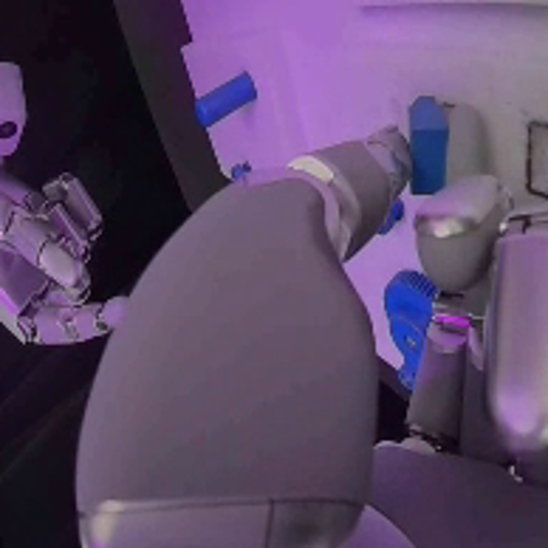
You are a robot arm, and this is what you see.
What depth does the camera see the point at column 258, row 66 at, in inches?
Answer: Close to 8.6 inches.
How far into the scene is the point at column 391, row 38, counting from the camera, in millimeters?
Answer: It's roughly 138 millimeters from the lens.
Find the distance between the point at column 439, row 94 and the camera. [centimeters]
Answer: Looks like 12.7 centimeters.
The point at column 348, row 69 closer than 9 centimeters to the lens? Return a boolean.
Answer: false
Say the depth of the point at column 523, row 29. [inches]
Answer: Somewhere near 3.6 inches.
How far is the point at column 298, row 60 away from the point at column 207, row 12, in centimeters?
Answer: Around 10.3 centimeters, point to point.
